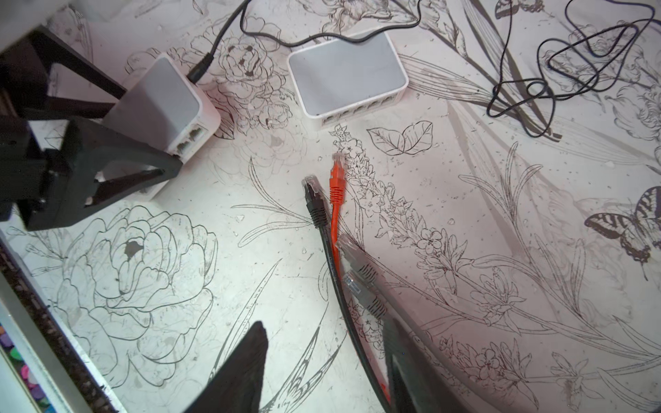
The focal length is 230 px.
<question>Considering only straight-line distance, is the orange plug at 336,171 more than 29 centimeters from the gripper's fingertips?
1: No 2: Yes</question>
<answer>1: No</answer>
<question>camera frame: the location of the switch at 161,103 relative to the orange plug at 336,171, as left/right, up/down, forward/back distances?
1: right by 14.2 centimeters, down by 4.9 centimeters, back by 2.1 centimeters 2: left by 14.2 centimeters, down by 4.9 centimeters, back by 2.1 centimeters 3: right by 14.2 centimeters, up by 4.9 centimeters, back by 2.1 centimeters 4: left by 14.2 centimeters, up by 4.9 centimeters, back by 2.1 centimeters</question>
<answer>4: left by 14.2 centimeters, up by 4.9 centimeters, back by 2.1 centimeters</answer>
